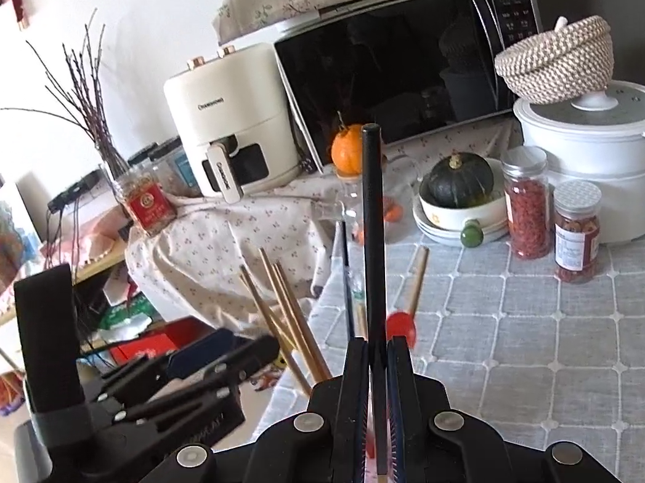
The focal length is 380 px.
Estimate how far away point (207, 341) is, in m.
0.238
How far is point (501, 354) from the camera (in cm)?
39.6
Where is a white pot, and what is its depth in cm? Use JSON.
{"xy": [611, 139], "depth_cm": 35.7}
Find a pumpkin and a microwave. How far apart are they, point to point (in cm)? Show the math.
Pumpkin: at (461, 181), depth: about 52.9 cm
Microwave: at (406, 61), depth: about 56.8 cm
Gap across the image: about 22.4 cm
Depth gap = 56.8 - 52.9 = 3.9 cm
Total distance = sqrt(gap across the image^2 + depth gap^2) = sqrt(22.4^2 + 3.9^2) = 22.7 cm
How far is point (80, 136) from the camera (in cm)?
81.2
